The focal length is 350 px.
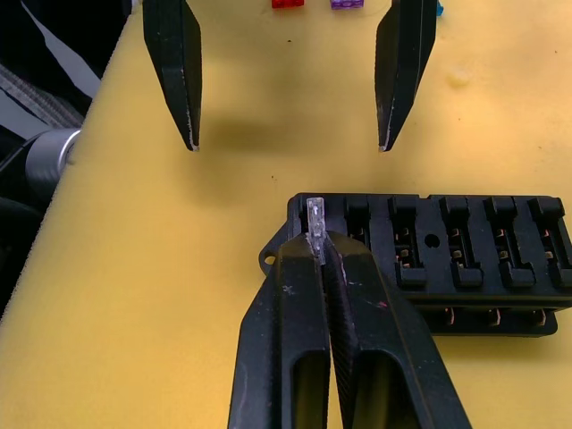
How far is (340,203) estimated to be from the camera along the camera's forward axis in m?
0.117

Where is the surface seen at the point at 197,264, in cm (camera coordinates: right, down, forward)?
(-3.5, 2.1, 13.7)

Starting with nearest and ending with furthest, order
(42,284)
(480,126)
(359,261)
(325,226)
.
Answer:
1. (359,261)
2. (325,226)
3. (42,284)
4. (480,126)

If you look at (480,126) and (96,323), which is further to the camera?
(480,126)

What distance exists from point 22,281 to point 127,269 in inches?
1.69

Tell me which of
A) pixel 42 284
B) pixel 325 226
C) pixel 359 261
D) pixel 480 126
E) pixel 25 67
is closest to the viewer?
pixel 359 261

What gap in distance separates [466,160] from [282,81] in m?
0.097

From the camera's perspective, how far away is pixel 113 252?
14.1 cm

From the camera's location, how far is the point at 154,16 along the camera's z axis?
0.117m

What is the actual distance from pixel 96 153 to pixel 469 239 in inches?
6.36

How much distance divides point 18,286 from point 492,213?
0.178 metres

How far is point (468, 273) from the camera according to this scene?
0.102 meters

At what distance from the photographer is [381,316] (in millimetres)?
64

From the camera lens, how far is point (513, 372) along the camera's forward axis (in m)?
0.122

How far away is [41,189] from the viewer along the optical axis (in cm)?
29.8

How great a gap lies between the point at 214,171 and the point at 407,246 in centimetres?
8.9

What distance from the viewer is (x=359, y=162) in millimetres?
158

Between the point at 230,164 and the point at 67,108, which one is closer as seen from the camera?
the point at 230,164

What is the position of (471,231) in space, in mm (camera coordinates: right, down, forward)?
(59, 6, 110)

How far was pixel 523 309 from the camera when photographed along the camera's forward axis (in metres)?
0.110

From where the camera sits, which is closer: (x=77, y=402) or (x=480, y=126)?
(x=77, y=402)

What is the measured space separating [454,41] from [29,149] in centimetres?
34.2

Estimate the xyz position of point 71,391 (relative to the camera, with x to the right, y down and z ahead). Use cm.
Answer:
(-7.5, 6.3, 12.0)
